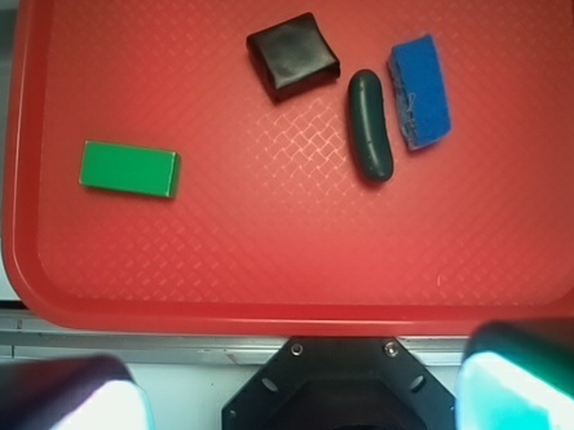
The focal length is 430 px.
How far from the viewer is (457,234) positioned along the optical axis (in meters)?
0.273

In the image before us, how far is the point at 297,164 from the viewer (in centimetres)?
28.0

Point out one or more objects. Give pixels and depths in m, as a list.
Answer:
- green block [132,169]: 0.271 m

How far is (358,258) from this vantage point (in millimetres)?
274

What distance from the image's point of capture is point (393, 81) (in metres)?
0.278

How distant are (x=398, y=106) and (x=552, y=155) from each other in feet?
0.366

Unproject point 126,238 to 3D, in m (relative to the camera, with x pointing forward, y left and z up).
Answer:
(0.280, 0.105, -0.015)

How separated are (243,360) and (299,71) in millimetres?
185

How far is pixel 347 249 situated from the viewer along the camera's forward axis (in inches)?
10.82

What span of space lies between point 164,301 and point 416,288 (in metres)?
0.164

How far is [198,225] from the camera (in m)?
0.279

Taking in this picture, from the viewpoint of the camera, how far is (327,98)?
0.928 ft

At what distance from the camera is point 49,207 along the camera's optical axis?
11.18 inches

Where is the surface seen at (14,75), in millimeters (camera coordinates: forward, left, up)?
(278, 178, 92)

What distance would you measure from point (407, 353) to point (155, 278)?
16.7 centimetres
